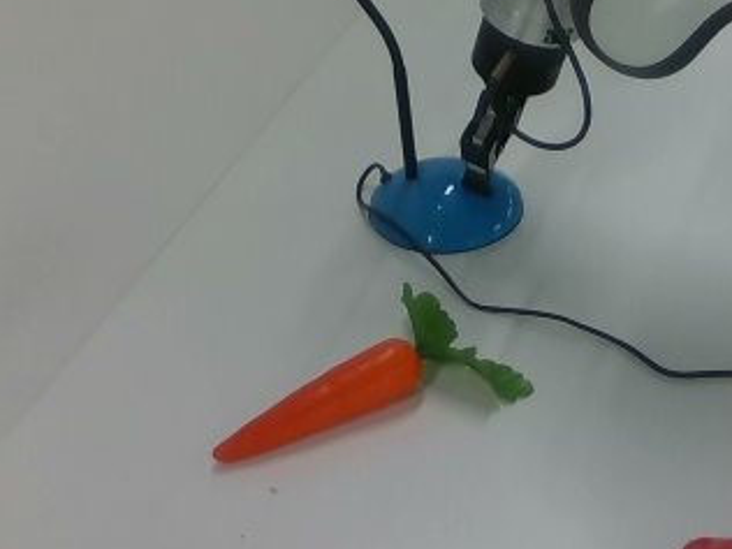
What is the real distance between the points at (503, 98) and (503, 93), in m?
0.004
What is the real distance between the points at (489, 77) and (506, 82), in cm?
1.4
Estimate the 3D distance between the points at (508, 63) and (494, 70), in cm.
1.5
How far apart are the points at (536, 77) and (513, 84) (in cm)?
1.9
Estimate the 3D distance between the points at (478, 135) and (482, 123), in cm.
1.0
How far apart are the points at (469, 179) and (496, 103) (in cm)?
10.5
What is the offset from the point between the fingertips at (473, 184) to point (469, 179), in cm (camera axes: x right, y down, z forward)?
-0.4, -0.3, -2.1
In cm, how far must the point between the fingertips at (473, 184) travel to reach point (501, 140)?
7.3
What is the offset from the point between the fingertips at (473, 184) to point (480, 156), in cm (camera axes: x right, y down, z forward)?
0.5, -1.8, -9.0
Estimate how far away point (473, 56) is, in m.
1.143
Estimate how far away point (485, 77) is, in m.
1.134
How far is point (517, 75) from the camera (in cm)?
112.0
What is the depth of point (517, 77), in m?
1.121
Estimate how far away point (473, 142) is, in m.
1.143
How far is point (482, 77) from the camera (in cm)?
113.6
